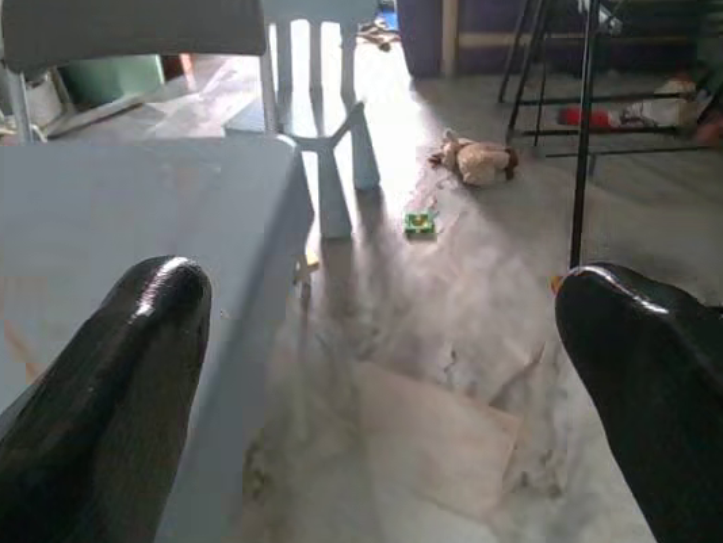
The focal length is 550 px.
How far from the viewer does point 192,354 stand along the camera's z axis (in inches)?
3.59

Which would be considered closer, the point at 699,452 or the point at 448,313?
the point at 699,452

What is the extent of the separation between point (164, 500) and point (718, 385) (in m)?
0.077

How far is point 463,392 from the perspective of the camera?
1006mm

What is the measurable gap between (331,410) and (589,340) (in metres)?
0.933

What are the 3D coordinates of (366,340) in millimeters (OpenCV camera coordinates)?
(9, 138, 1114)

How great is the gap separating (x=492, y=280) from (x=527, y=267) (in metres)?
0.094

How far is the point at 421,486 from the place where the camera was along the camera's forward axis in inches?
34.69

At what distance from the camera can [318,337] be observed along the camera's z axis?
3.692 ft

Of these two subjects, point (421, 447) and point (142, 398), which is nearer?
point (142, 398)

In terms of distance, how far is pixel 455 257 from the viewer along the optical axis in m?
1.282

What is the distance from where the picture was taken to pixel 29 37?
32.53 inches

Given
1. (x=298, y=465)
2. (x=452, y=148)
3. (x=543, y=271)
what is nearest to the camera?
(x=298, y=465)

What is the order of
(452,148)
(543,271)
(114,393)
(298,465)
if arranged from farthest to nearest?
(452,148), (543,271), (298,465), (114,393)

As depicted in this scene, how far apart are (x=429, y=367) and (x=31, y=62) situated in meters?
0.843

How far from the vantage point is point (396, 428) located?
95.7 cm

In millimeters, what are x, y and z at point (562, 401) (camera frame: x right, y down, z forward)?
(352, 227, 977)

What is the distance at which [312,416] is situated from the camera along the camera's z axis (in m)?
0.985

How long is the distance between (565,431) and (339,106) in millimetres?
865

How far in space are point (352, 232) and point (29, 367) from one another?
1192 mm

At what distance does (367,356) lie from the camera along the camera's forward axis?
108.1 cm

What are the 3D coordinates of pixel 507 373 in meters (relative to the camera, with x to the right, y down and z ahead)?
(0.269, 0.187, 1.031)

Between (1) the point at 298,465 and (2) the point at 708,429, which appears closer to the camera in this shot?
(2) the point at 708,429
